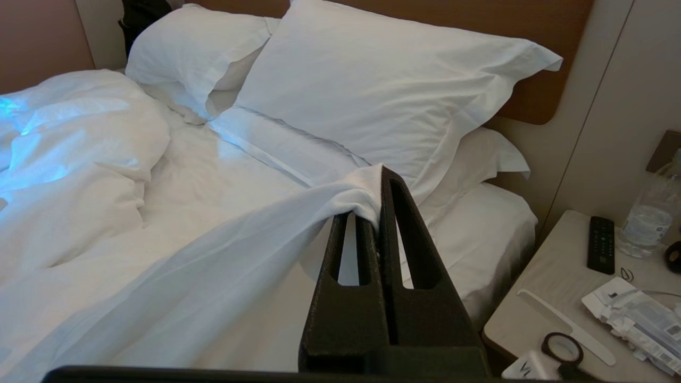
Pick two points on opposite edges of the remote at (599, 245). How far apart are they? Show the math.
Actual span ≈ 5.3 cm
Edge pixels: (588, 245), (614, 245)
Apparent span = 614 - 588 = 26 px
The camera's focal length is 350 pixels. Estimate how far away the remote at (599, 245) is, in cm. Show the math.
Depth = focal length · actual span / apparent span = 350 · 5.3 / 26 = 71.3 cm
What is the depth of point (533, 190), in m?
0.919
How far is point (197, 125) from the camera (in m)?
1.208
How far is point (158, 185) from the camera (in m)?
0.889
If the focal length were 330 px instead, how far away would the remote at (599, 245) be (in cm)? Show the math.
Depth = focal length · actual span / apparent span = 330 · 5.3 / 26 = 67.3 cm
